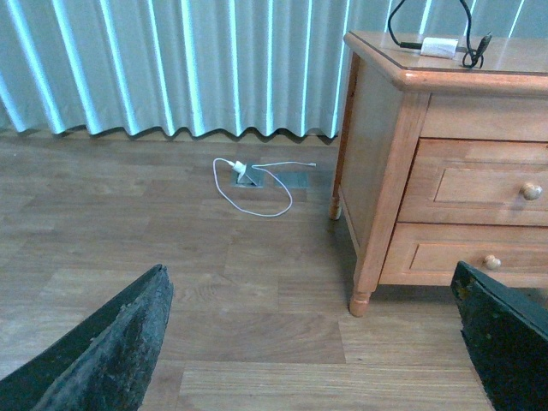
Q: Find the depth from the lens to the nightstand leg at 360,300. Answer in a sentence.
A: Its depth is about 28 inches.
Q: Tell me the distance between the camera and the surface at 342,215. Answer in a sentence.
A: It's roughly 42 inches from the lens.
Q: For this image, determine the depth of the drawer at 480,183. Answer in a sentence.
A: The camera is 21 inches from the drawer at 480,183.
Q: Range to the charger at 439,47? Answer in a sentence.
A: The charger at 439,47 sits about 19 inches away.
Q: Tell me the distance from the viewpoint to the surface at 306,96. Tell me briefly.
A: About 56 inches.
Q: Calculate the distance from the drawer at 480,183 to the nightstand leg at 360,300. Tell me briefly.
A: Somewhere around 13 inches.
